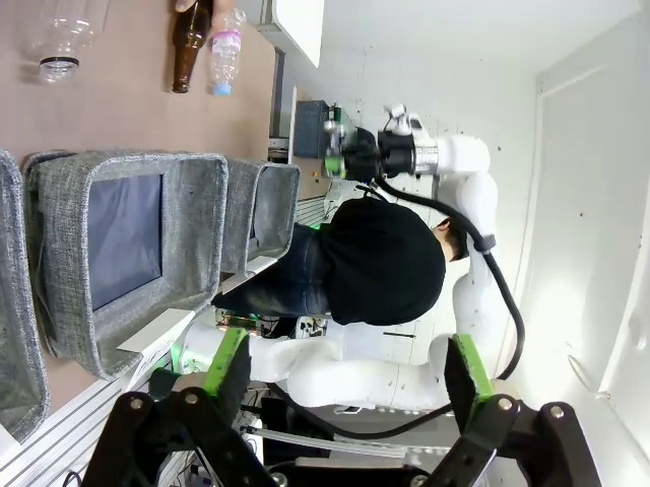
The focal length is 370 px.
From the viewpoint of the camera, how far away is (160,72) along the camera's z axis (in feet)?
1.515

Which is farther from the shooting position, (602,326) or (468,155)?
(602,326)

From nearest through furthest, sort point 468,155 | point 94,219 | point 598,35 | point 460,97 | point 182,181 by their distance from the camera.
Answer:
point 94,219 → point 182,181 → point 468,155 → point 598,35 → point 460,97

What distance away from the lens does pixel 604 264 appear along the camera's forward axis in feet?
7.280

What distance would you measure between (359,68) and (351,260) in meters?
3.160

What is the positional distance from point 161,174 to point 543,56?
12.193 ft

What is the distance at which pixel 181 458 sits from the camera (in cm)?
83.0

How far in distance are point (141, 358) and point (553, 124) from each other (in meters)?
3.845

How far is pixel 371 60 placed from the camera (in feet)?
11.529

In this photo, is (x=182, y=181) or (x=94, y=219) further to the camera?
(x=182, y=181)

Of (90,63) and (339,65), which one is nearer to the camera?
(90,63)

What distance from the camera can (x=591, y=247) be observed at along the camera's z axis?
2.408m

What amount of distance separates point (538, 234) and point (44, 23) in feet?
12.887

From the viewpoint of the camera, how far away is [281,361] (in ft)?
2.810

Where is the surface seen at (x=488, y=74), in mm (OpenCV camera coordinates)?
(1703, -1820, 3285)

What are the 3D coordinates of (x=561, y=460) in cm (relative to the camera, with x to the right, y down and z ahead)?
(6.0, 5.4, 6.8)

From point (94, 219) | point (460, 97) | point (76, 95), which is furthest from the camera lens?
point (460, 97)

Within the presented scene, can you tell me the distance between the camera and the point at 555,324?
285.0 centimetres

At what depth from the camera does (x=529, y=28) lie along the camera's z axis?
2412 millimetres

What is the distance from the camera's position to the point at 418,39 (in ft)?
10.364

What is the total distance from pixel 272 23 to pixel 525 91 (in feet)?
10.767

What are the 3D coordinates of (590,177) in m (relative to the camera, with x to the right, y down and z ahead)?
(2.181, -0.590, 2.428)

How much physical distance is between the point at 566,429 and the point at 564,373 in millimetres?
3348
